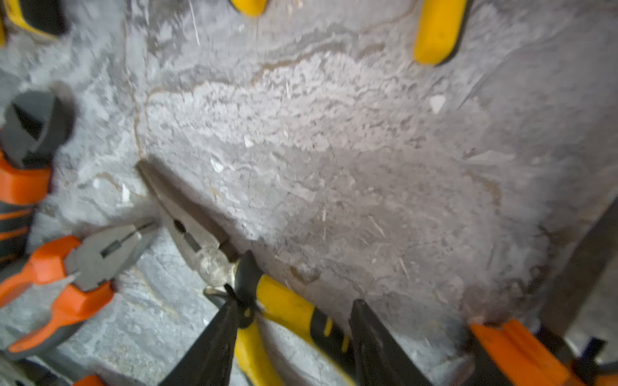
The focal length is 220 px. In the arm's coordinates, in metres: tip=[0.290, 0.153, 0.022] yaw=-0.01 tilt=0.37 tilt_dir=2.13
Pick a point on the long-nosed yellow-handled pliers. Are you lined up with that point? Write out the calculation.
Long-nosed yellow-handled pliers: pixel (200, 234)
Going straight down, the gripper lands at: (298, 313)
Error right in the picture ≈ -0.047 m
Error up in the picture ≈ 0.030 m
Picture right, in the arm's axes = (cos(yaw), sin(yaw)) = (cos(-0.01), sin(-0.01)) = (1.000, -0.010)
Picture up, in the arm's axes = (-sin(yaw), cos(yaw)) = (0.010, 1.000)
Move = error right · picture right + error up · picture up = -0.047 · (1.000, -0.010) + 0.030 · (0.010, 1.000) = (-0.047, 0.030) m
Target = tip + move = (0.290, 0.153) + (-0.047, 0.030) = (0.243, 0.183) m
Distance to move = √((-0.047)² + 0.030²) = 0.056 m
Lined up (within 0.02 m)? 0.056 ≥ 0.02, so no
